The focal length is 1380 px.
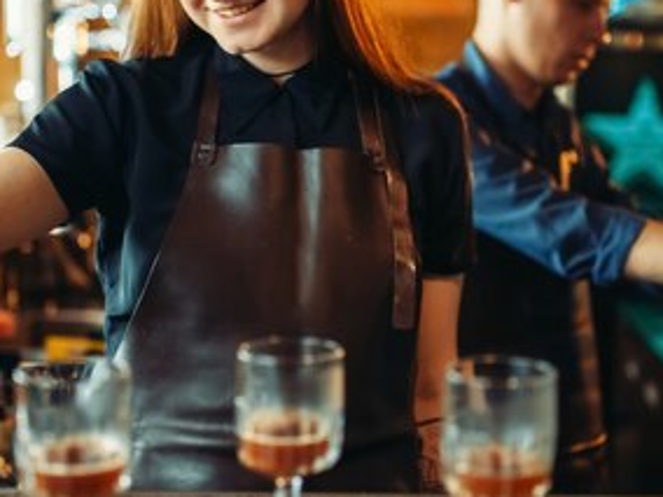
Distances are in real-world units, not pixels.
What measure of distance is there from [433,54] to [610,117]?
0.82 meters

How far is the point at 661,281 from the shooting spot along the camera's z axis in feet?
7.73

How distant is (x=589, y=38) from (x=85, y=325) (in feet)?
5.93

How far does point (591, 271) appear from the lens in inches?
94.4

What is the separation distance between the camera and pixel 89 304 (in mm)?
4224

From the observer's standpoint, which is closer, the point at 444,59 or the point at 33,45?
the point at 33,45

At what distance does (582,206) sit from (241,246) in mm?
921

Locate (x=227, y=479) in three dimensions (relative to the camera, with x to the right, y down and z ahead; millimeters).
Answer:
(-118, 263, 1591)

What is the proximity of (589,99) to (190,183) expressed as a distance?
148 inches

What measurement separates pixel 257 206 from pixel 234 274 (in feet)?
0.29

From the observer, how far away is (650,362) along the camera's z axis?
4.09 metres

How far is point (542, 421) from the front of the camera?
3.68ft

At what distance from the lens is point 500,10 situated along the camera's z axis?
2.70m

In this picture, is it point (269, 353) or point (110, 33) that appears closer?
point (269, 353)

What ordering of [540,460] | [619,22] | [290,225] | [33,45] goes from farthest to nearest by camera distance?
[619,22]
[33,45]
[290,225]
[540,460]

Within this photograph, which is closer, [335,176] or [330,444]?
[330,444]

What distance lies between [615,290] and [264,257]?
1763mm

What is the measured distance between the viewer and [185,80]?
1.76 metres

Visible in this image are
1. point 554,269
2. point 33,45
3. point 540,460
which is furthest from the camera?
point 33,45

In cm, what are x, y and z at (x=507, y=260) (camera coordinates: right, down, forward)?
(33, 2, 260)

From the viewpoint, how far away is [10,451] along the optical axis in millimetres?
2534

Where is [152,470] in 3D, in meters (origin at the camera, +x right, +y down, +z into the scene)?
(-0.21, 0.26, 1.61)

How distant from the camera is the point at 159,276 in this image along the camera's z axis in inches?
65.0
